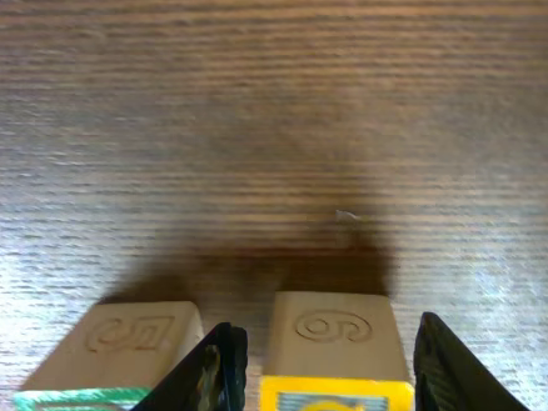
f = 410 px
fingertip-to-yellow-faced block @ x=332, y=349 lateral offset: Right by 0.004 meters
